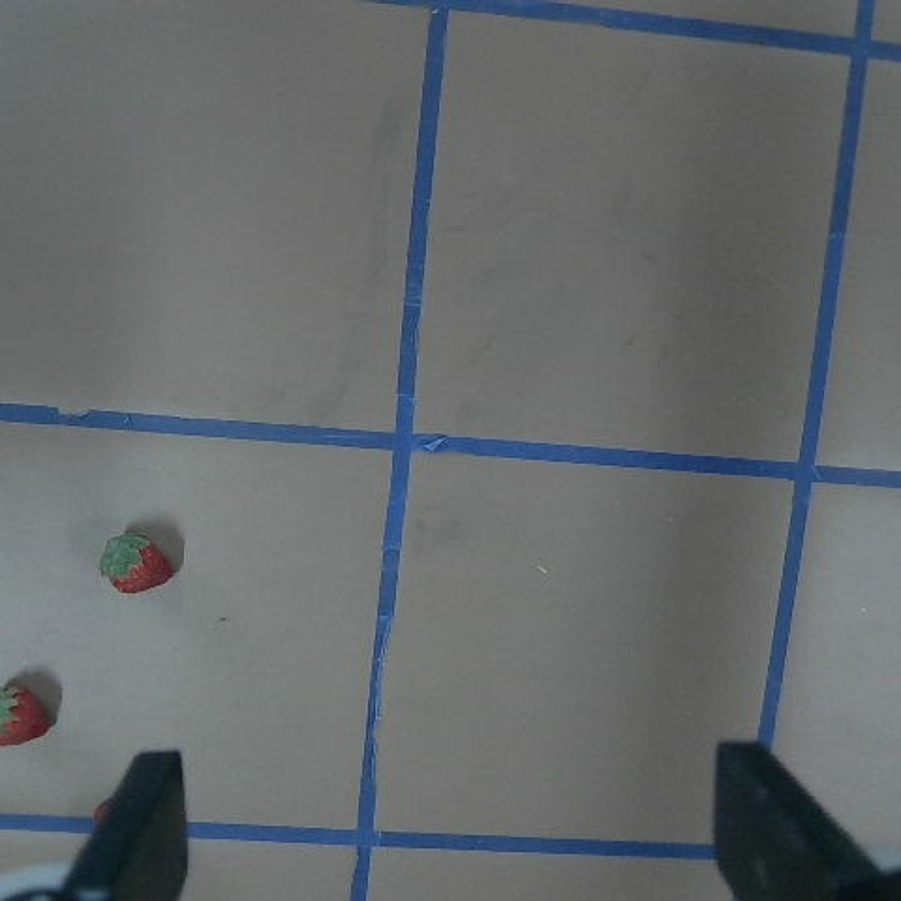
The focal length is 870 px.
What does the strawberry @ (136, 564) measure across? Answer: 3.4 cm.
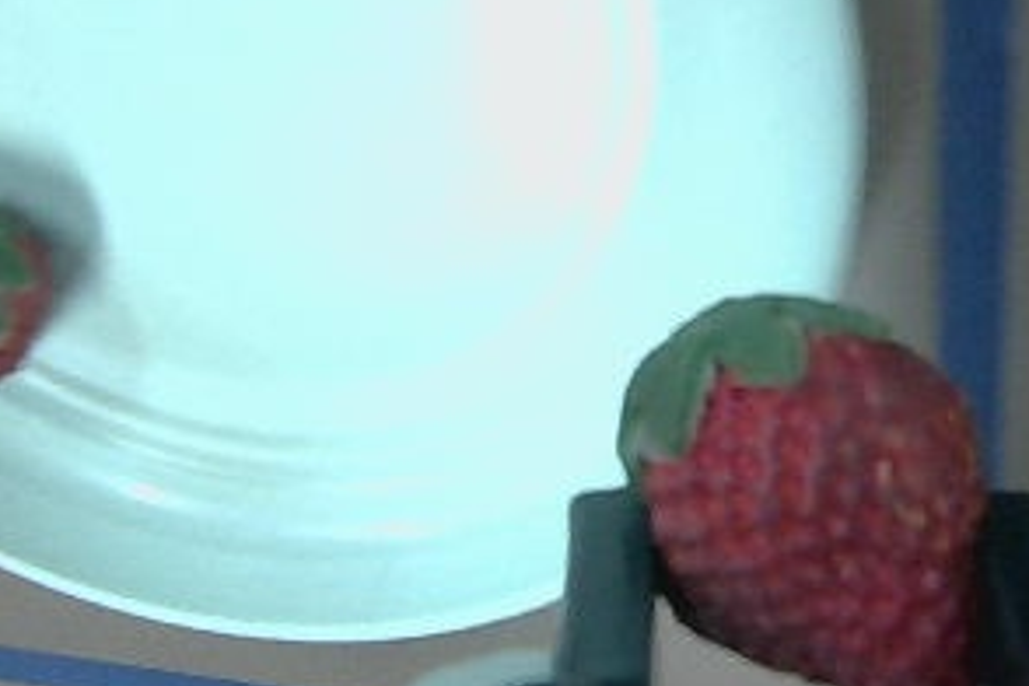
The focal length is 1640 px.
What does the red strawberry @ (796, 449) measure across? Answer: 2.9 cm.
